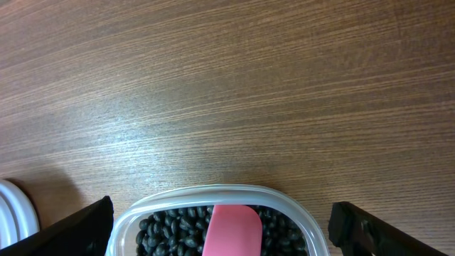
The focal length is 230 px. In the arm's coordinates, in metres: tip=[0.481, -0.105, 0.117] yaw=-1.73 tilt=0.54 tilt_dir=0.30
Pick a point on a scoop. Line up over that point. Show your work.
Scoop: pixel (229, 227)
Spot straight below the gripper: (248, 184)
Error right in the image ≈ -0.012 m
Error up in the image ≈ -0.027 m
Image right, in the arm's axes = (cos(yaw), sin(yaw)) = (cos(-1.73), sin(-1.73)) = (-0.159, -0.987)
Image up, in the arm's axes = (-sin(yaw), cos(yaw)) = (0.987, -0.159)
Move = error right × image right + error up × image up = -0.012 × (-0.159, -0.987) + (-0.027) × (0.987, -0.159) = (-0.025, 0.016) m
New position = tip + move = (0.481, -0.105) + (-0.025, 0.016) = (0.456, -0.089) m
Distance to move = √((-0.025)² + 0.016²) = 0.030 m
Lined up before the move (within 0.02 m)? 0.030 ≥ 0.02, so no
